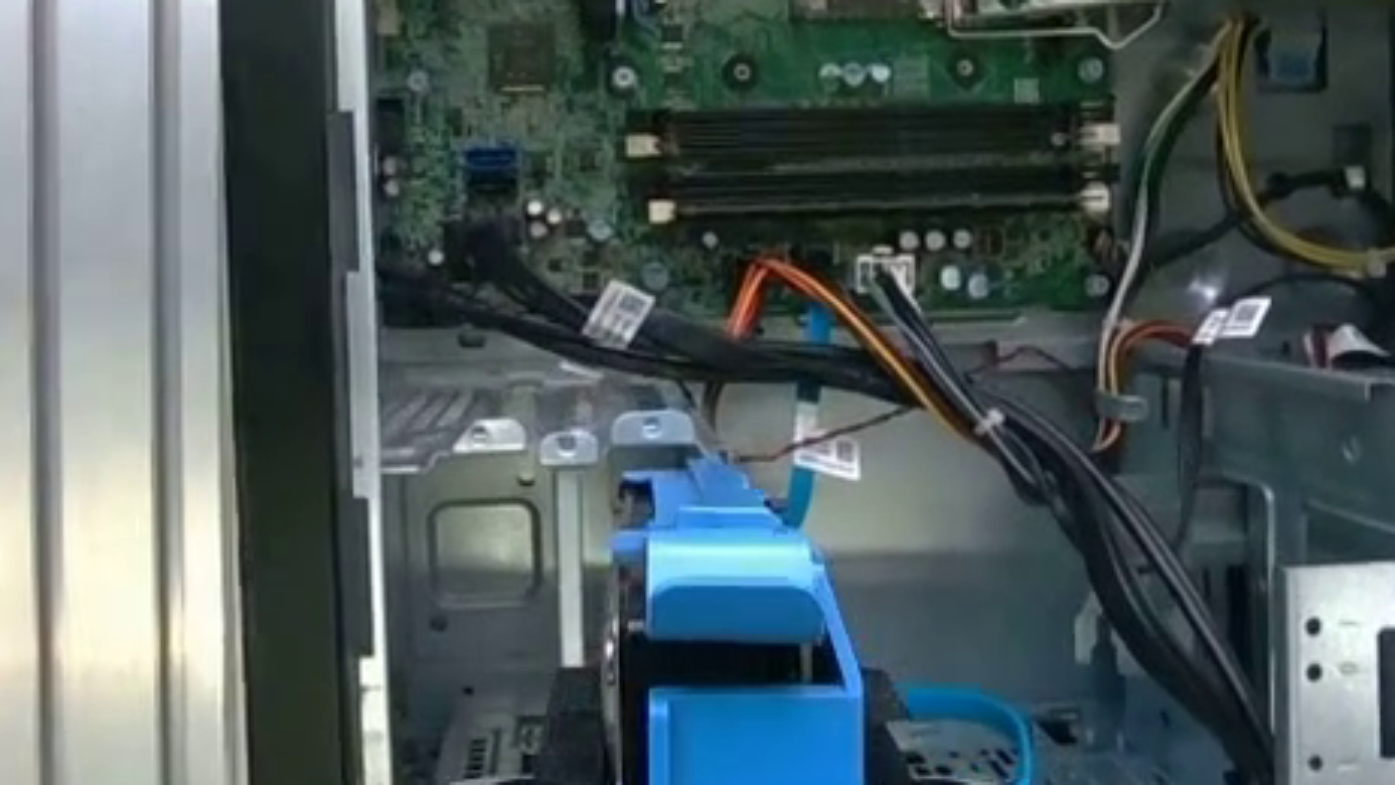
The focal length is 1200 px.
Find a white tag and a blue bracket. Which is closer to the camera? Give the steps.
White tag: at (626, 306), depth ≈ 32.2 cm
Blue bracket: at (753, 762), depth ≈ 11.4 cm
Comparison: 11.4 < 32.2
Closer to the camera: blue bracket
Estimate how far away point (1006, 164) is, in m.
0.396
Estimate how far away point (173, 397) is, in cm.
40.5
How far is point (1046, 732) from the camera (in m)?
0.415
